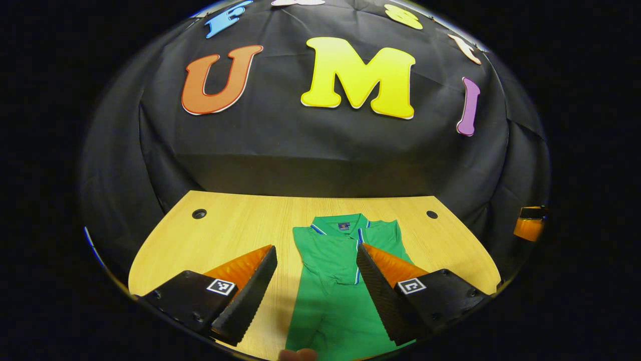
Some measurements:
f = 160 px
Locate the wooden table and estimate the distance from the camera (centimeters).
(235,230), 36.5 cm
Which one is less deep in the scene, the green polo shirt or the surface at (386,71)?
The closer one is the green polo shirt.
